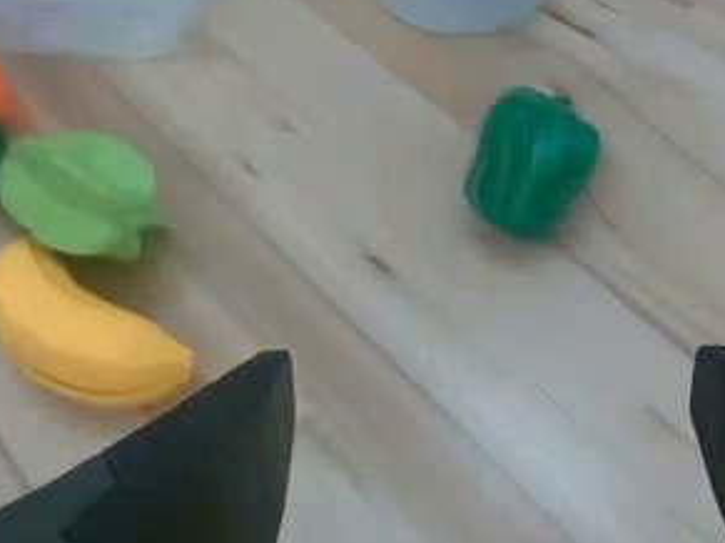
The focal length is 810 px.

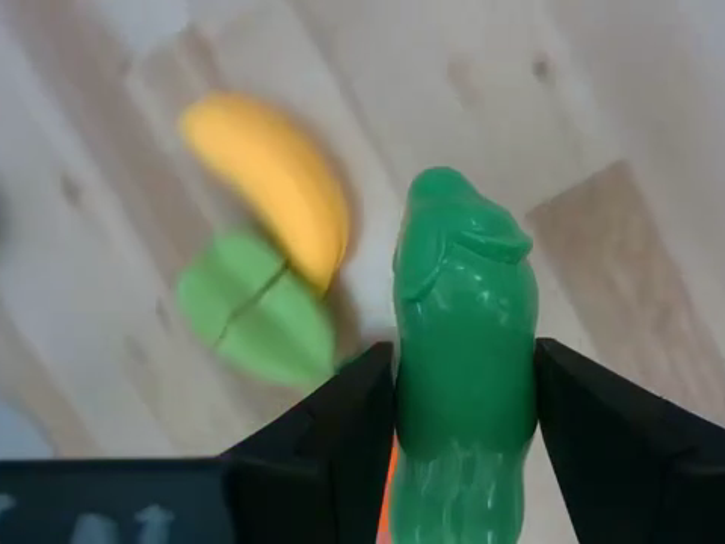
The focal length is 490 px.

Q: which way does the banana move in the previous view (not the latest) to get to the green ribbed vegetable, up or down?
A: Up
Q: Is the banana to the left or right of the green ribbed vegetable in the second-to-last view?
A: Left
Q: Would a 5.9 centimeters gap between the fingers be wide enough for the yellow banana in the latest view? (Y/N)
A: Y
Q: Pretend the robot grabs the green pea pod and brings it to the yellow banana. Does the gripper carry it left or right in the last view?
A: Left
